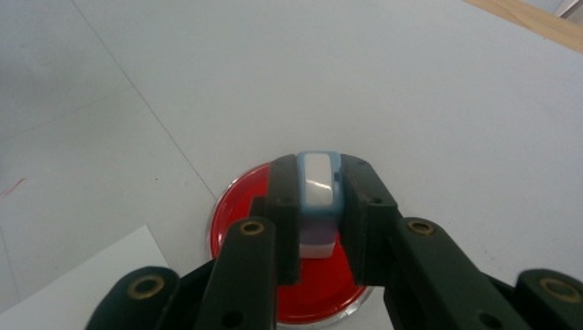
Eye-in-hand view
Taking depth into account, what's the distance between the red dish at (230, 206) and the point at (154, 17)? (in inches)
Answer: 8.1 inches.
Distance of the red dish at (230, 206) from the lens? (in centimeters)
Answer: 13.9 centimeters.
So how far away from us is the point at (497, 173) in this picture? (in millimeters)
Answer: 172 millimeters.
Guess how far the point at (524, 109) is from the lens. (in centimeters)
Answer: 20.3 centimeters.
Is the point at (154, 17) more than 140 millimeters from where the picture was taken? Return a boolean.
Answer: True
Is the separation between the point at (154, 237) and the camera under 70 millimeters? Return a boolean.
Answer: False
